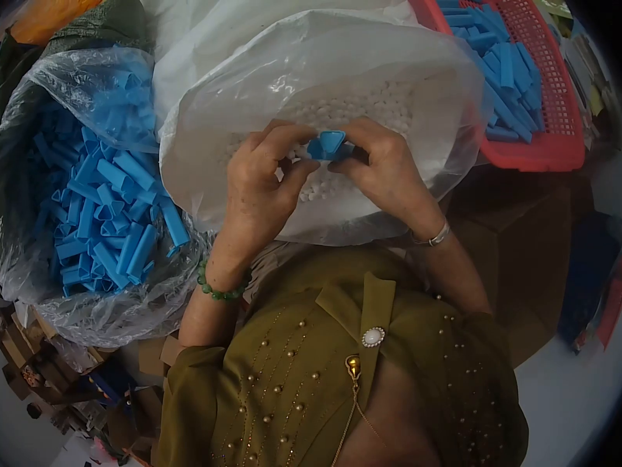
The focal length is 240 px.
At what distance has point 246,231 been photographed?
197mm

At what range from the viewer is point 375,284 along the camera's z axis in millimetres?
235

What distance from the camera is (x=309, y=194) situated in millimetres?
318

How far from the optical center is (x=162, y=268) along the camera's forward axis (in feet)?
1.13

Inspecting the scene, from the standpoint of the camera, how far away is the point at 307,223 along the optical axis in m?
0.32

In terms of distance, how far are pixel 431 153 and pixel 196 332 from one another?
1.219 feet

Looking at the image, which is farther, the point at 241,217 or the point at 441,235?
the point at 441,235

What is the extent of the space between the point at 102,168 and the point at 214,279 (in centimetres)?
28.1

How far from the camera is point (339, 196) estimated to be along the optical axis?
312mm

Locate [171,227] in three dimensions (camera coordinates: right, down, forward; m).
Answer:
(-0.215, -0.011, 0.327)

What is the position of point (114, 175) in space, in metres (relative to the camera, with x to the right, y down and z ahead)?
(-0.289, -0.092, 0.260)

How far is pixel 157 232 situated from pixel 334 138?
30.5 centimetres

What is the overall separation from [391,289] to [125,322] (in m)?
0.46

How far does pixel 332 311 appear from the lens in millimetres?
214

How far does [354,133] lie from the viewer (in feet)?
0.72

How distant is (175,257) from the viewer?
1.156ft

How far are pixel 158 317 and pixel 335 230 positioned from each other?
1.122 ft

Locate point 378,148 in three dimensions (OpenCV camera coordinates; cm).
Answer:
(6.2, -7.7, 20.3)

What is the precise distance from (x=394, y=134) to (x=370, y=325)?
0.17 metres
